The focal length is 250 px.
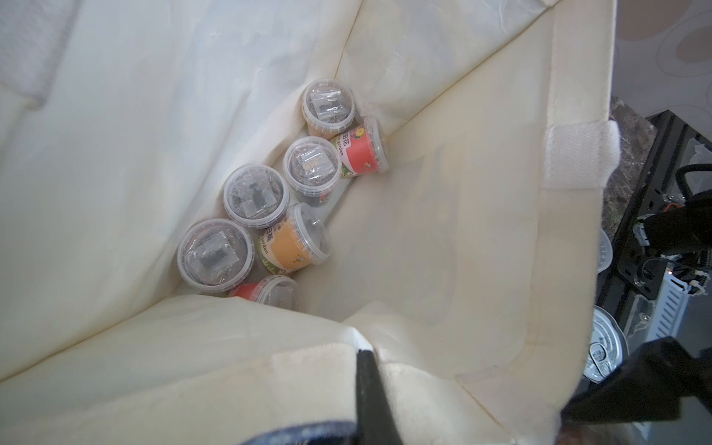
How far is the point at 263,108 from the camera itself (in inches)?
9.94

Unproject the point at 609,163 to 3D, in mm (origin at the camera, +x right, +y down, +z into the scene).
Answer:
(139, -29, 134)

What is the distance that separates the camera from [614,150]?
13.5 centimetres

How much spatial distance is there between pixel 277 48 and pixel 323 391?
0.244 m

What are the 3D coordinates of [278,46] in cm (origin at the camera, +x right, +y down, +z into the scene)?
(-6.5, -14.2, 21.5)

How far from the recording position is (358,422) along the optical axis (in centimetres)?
6.2

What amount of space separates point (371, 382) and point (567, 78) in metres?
0.181

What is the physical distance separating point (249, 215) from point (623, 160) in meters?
0.664

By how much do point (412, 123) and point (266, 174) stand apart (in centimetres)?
17.1

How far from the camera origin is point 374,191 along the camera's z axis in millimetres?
307

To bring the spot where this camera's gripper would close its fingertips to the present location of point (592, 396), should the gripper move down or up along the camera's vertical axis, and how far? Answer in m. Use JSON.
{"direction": "down", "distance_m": 0.049}

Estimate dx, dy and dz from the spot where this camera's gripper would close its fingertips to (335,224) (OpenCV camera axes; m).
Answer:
(-0.022, -0.047, 0.218)

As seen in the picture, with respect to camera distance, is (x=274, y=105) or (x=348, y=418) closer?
(x=348, y=418)

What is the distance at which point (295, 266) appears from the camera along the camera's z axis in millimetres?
259

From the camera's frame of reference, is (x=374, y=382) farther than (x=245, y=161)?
No

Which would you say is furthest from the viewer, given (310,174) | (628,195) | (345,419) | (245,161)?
(628,195)

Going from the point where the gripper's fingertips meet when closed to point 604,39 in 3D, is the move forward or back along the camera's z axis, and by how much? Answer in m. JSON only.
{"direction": "forward", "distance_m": 0.042}

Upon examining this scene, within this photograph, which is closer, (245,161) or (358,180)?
(245,161)

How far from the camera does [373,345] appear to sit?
4.16 inches

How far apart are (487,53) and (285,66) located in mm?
178

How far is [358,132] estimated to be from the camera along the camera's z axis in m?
0.301

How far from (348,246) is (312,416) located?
226mm

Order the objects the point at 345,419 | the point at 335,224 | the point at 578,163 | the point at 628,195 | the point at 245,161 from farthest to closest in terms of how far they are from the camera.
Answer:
the point at 628,195 → the point at 335,224 → the point at 245,161 → the point at 578,163 → the point at 345,419

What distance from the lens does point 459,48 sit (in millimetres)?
207

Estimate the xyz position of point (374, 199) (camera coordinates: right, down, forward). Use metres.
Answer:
(0.026, -0.025, 0.301)

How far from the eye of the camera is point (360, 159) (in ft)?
0.990

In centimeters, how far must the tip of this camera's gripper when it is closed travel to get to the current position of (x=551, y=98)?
17.2
